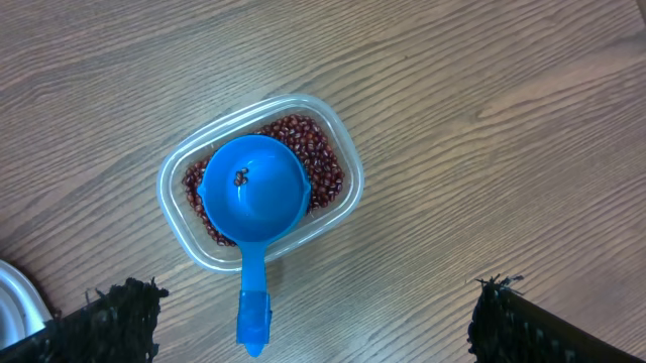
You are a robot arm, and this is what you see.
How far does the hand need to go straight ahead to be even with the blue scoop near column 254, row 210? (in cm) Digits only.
17.4
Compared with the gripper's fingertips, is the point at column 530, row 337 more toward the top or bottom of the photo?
bottom
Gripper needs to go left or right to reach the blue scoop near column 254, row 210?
left
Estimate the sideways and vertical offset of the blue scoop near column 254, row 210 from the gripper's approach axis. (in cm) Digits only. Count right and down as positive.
(-5.7, 7.0)
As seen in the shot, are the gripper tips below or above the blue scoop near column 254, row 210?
below
